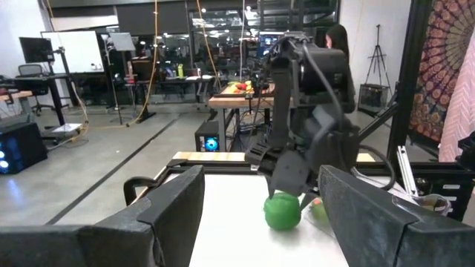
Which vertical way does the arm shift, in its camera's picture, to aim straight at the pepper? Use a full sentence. For the fingers to point right at the pepper, the wrist-cam view says move down.
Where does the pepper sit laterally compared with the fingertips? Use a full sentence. The left/right displacement of the pepper relative to the tool tip is 0.081 metres to the right.
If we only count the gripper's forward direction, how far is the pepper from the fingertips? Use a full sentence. The pepper lies ahead of the gripper tips, along the gripper axis, by 0.332 metres.
